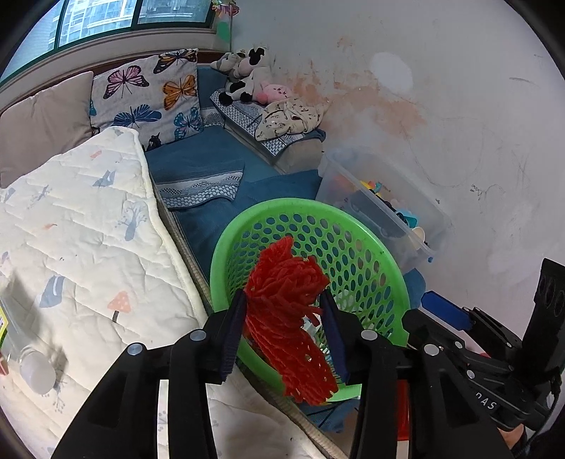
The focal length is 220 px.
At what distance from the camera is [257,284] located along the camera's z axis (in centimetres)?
12.7

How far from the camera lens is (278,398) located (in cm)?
15.6

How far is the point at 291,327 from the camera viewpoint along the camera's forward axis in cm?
11.9

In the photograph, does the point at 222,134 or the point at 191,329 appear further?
the point at 222,134

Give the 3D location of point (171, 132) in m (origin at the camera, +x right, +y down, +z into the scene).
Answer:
(-0.528, -0.518, 0.853)

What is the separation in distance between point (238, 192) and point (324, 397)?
71.6cm

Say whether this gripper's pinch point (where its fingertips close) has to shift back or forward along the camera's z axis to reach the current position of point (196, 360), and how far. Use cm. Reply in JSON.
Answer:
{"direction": "back", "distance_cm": 6.8}

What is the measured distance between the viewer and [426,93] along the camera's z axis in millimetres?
496

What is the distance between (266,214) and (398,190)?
0.670m

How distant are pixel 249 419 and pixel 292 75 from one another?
1233mm

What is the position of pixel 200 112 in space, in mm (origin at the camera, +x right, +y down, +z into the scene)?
(-433, -681, 956)

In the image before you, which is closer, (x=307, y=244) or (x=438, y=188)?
(x=307, y=244)

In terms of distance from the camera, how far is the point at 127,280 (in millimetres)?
174

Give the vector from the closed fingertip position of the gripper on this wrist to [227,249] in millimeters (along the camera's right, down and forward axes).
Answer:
(-56, -26, 92)

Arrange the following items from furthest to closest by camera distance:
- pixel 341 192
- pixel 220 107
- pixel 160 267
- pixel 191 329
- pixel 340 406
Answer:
pixel 220 107 → pixel 341 192 → pixel 340 406 → pixel 160 267 → pixel 191 329

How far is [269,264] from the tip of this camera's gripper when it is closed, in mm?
21

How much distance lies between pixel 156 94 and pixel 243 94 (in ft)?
1.405

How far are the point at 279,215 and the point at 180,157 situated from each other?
742 millimetres

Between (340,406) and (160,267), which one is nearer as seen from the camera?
(160,267)

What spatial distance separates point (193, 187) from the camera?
71.6 centimetres

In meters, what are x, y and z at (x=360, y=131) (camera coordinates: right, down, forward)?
(0.324, -0.448, 0.772)

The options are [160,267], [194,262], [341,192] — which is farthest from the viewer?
[341,192]

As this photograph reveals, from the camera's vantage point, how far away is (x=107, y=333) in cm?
13.6

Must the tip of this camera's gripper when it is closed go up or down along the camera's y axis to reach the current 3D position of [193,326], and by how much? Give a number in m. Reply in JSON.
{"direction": "down", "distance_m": 0.042}

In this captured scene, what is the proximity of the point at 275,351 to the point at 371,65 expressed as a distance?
95.3 centimetres

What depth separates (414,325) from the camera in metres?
0.126

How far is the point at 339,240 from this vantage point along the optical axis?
35.3cm
